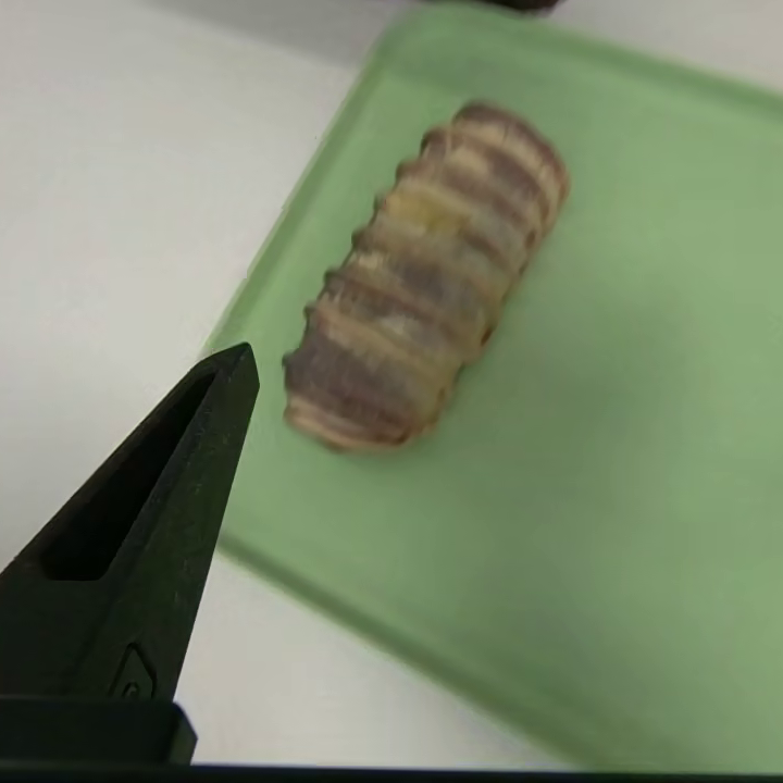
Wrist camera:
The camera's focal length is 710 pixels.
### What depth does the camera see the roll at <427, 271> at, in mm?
265

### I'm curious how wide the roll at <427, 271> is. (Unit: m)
0.068

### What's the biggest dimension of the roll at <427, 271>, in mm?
149

